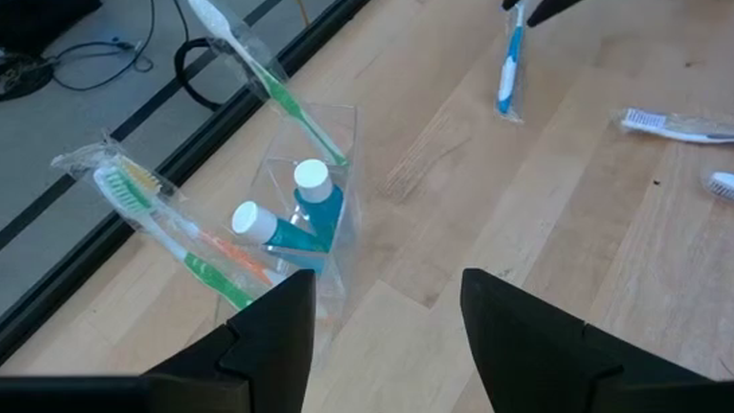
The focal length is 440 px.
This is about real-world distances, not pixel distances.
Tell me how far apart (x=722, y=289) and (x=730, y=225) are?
56 mm

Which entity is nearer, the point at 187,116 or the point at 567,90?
the point at 567,90

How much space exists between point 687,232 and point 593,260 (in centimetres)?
7.7

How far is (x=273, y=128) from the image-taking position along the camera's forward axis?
0.428m

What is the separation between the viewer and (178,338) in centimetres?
32.8

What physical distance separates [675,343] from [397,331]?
18.6cm

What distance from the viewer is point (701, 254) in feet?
1.081

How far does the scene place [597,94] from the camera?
415 millimetres

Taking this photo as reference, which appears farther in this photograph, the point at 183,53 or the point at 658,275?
the point at 183,53

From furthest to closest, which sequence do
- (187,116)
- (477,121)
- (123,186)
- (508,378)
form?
(187,116) → (477,121) → (123,186) → (508,378)

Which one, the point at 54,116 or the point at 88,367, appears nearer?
the point at 88,367

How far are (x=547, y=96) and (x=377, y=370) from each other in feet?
0.974

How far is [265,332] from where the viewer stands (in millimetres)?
71

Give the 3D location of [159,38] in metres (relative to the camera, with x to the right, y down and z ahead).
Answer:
(-0.919, -0.743, 1.872)

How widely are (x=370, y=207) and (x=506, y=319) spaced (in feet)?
0.958

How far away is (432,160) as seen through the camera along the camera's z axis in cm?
39.3

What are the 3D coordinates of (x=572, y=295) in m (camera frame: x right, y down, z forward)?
(0.148, 0.064, 0.322)

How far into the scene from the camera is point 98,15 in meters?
2.003

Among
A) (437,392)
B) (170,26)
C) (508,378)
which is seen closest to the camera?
(508,378)

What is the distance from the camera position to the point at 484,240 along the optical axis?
35.0 cm

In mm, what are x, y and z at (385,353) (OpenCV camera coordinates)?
(13, 104, 311)

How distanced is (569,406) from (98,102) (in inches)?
80.04

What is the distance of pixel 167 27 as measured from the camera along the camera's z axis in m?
1.907
